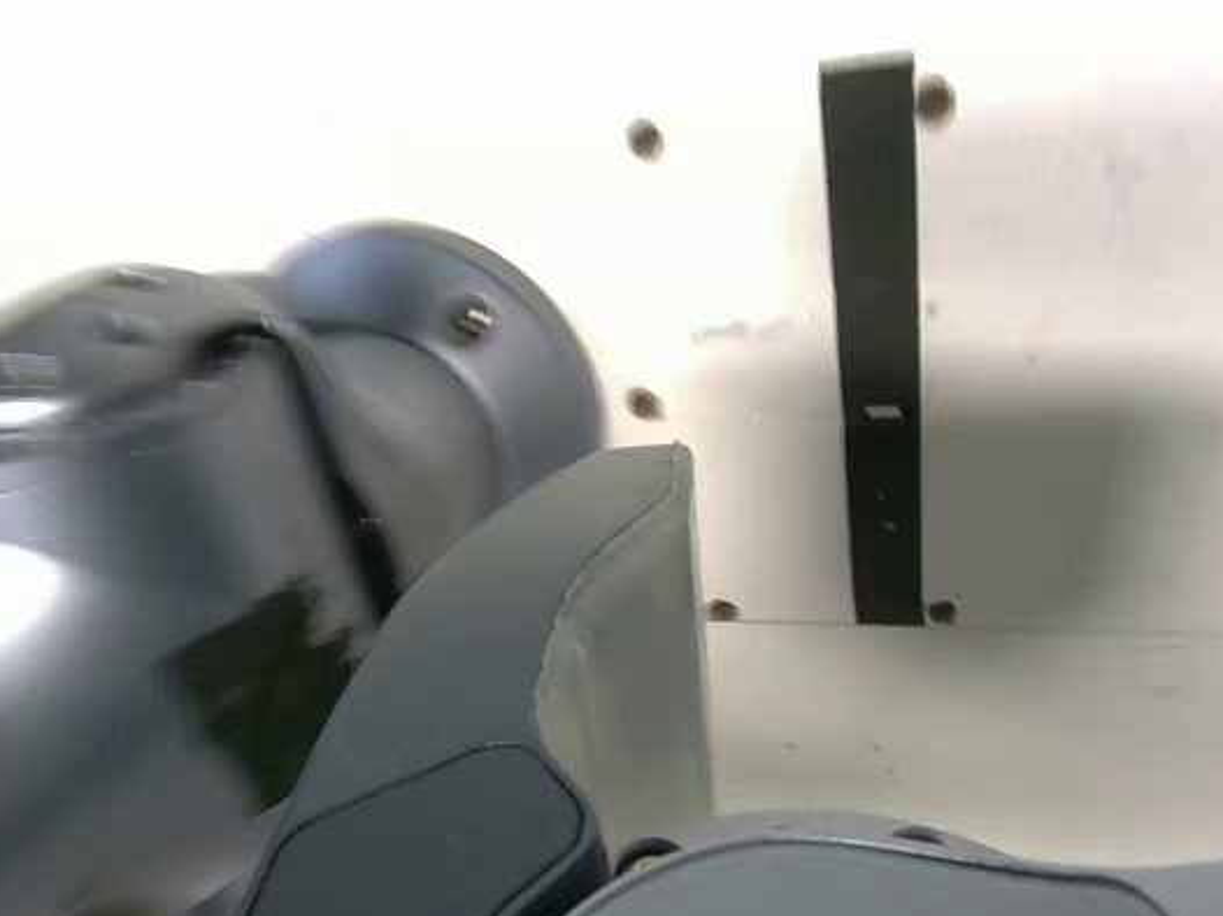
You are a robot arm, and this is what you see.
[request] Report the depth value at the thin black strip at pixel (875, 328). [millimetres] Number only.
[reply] 221
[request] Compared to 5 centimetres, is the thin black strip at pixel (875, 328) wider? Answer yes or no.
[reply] No
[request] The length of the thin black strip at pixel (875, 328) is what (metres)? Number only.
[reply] 0.149
